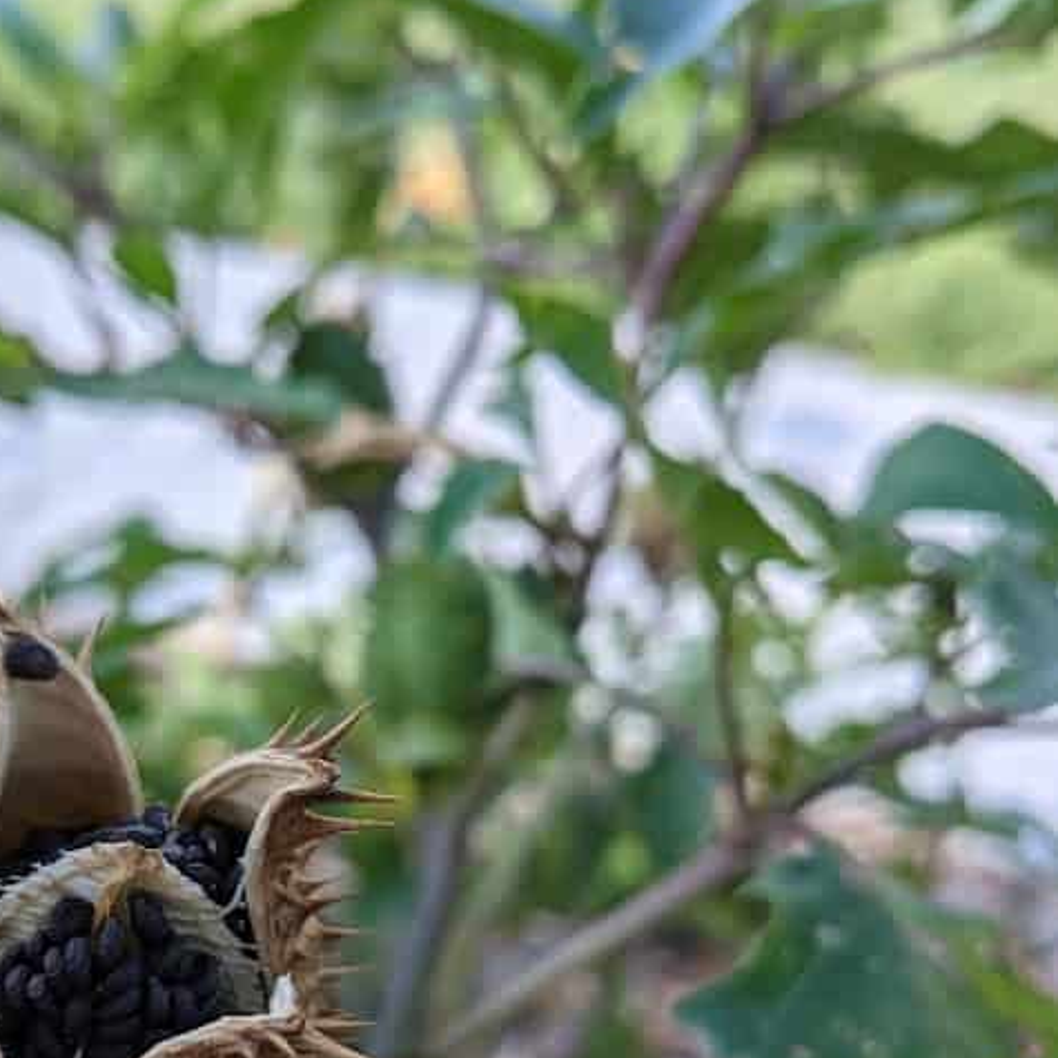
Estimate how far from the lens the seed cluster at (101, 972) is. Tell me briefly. It's roughly 23.3 centimeters from the lens.
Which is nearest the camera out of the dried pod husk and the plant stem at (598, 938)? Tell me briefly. It looks like the dried pod husk is nearer.
